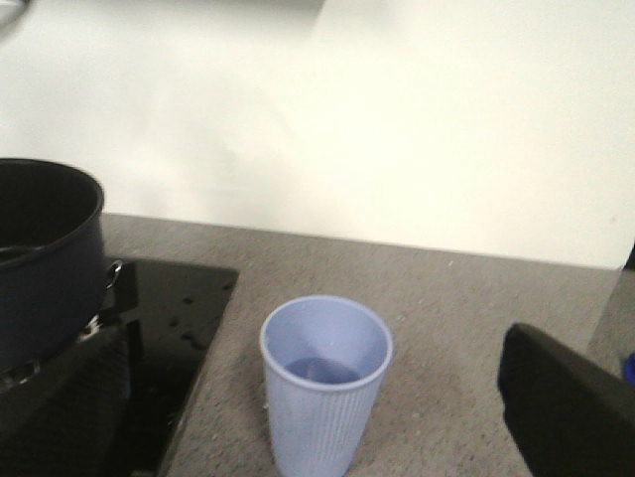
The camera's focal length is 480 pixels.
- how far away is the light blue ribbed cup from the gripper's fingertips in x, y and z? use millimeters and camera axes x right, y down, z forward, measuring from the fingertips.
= (2, 52, 232)
